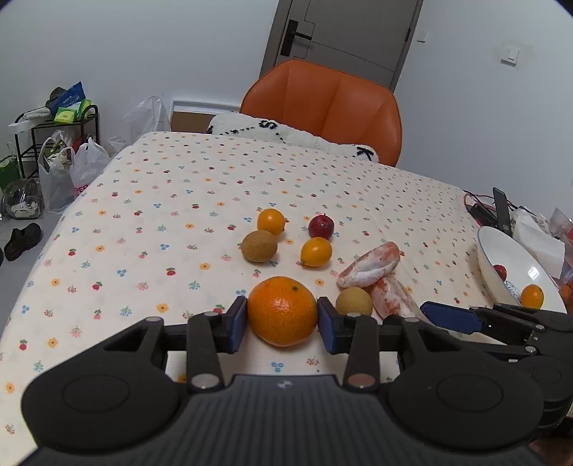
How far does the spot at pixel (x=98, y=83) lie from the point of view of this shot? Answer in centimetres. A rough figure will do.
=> Approximately 112 cm.
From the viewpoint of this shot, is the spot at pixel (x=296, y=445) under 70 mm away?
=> Yes
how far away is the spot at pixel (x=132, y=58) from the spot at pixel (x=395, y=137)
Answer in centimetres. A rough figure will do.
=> Looks like 149 cm.
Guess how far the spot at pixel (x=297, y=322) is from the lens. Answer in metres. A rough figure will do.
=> It's 0.14 m away.
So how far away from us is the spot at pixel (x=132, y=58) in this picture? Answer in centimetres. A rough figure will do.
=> Depth: 110 cm.
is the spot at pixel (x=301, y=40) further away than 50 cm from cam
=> Yes
